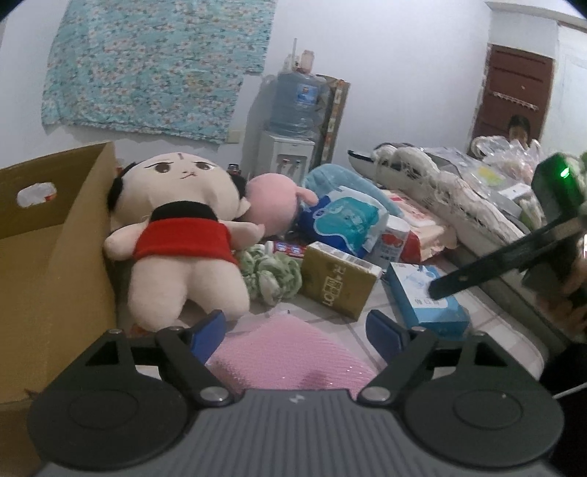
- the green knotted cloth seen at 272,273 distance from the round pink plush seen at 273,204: 11 cm
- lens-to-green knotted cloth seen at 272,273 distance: 25 cm
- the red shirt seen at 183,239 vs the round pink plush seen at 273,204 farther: the round pink plush
